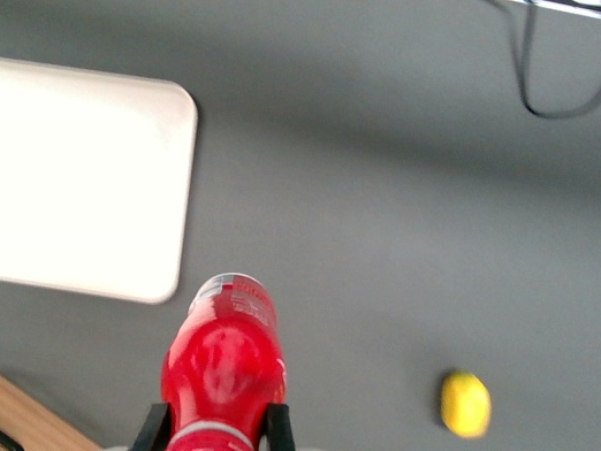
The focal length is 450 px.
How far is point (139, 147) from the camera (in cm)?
54.4
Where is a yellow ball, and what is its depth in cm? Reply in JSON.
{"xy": [466, 397], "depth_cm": 54.6}
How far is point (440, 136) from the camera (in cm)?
53.3
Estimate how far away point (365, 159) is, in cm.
54.1
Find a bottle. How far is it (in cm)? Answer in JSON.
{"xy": [223, 373], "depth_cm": 15.3}
